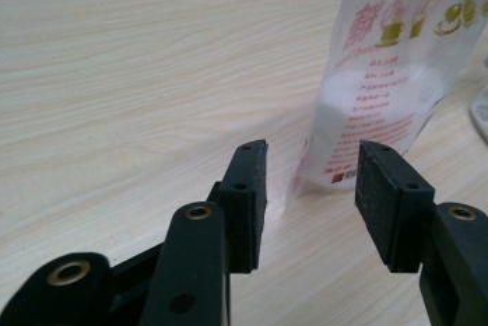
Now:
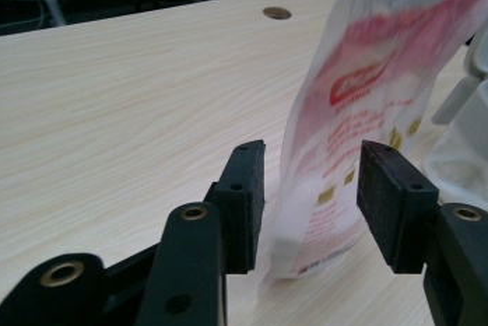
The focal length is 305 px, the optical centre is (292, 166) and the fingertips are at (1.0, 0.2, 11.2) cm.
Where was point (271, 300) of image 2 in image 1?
[300, 210]
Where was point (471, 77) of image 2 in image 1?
out of view
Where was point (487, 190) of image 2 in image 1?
out of view
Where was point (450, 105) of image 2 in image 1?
out of view
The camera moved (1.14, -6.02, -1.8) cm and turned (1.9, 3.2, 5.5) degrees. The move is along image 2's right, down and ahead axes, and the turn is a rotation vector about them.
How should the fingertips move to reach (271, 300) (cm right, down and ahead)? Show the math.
In image 1: (300, 210)
Lens distortion: small
Corrected for the turn = (300, 210) rotated by (-1.9, -3.2, -5.5) degrees = (288, 220)
Parallax in y = 220 - 300 = -80 px
Pixels from centre = 220 - 166 = 54 px
Depth = (focal length * move down - pixels from centre * move ahead) / parallax = (305 * (-6.02) - 54 * (-1.8)) / (-80) = (-1836.1 - (-97.2)) / (-80) = -1738.9 / (-80) = 21.7 cm
Right of the camera = (x - centre x) * depth / focal length = (271 - 292) * 21.7 / 305 = -1.5 cm
Down from the camera = (y - centre y) * depth / focal length = (300 - 166) * 21.7 / 305 = 9.5 cm
Offset = (right, down, depth) - fingertips = (-1.5, 9.5, 21.7) - (1.0, 0.2, 11.2) = (-2.5, 9.3, 10.5) cm
Between the fingers? no
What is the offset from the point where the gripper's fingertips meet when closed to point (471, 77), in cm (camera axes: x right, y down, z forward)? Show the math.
In image 1: out of view, so can't triangulate
Depth: about 27.3 cm
Right of the camera: about 16.3 cm
Down from the camera: about -8.1 cm
Offset = (right, down, depth) - fingertips = (16.3, -8.1, 27.3) - (1.0, 0.2, 11.2) = (15.3, -8.3, 16.1) cm
Between the fingers? no
